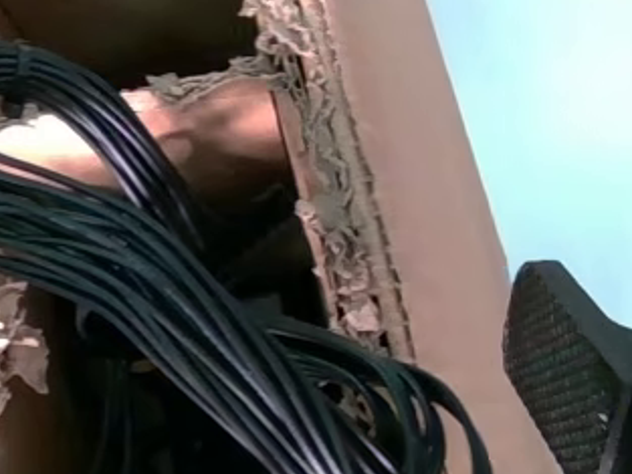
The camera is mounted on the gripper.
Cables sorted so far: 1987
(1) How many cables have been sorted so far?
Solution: 1987 cables
(2) Need depth of the point at (x=215, y=378) from the camera. Answer in mm. Just the number.
Solution: 130
(3) how far between the point at (x=592, y=382) and the point at (x=211, y=339)
Answer in mm. Just the number.
Solution: 56
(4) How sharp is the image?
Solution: Somewhat soft and blurry.
(5) Measure how far the point at (x=594, y=200) and the point at (x=215, y=378) are from each other. Answer in mm. Just the number.
Solution: 363
(6) For the point at (x=580, y=196) and the point at (x=211, y=339), which is farther from the camera?
Solution: point at (x=580, y=196)
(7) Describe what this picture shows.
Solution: Bundles of thin black cables lie in and over a cardboard box with a rough, torn edge, next to a light blue surface, with a dark textured gripper finger at the right.
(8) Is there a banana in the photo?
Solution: No, there isn't.
